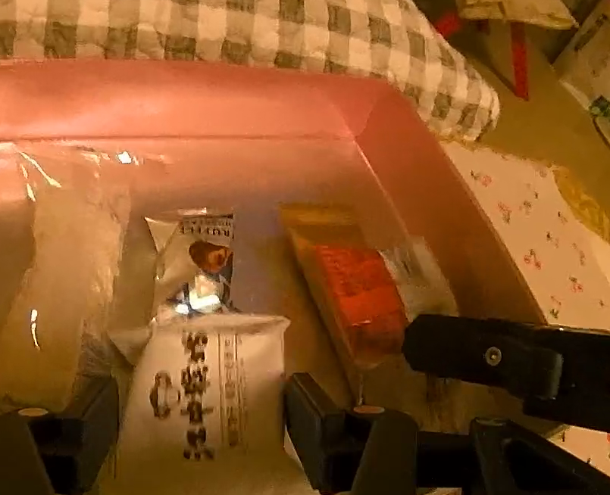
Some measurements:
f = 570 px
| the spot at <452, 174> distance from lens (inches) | 10.8 |
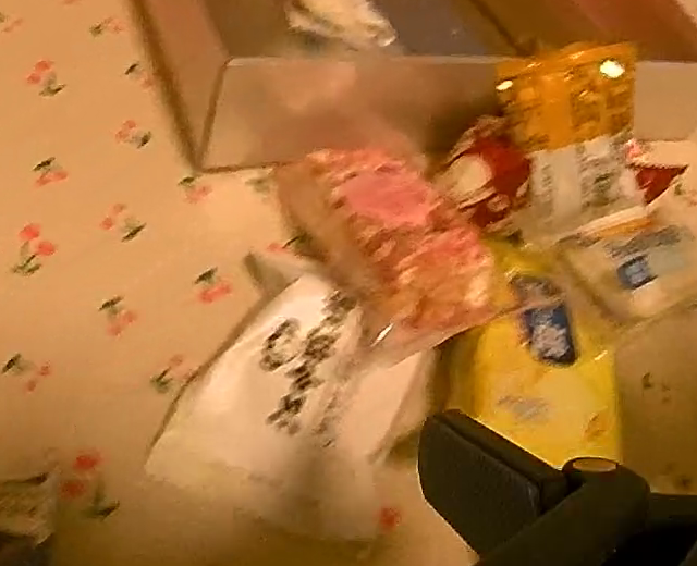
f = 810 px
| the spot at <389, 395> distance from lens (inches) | 8.9 |
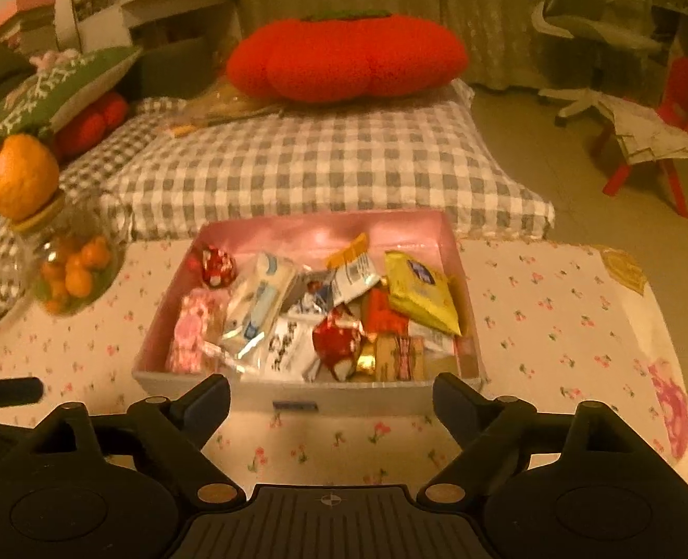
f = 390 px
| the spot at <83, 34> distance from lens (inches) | 41.0 |
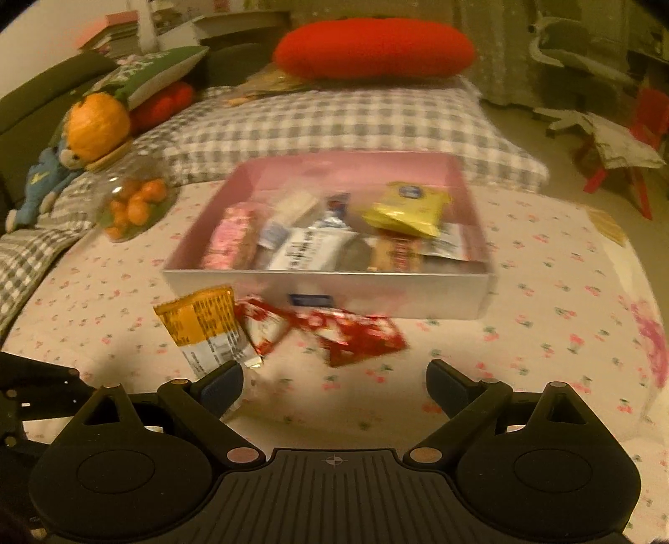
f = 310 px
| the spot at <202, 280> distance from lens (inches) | 9.2 |
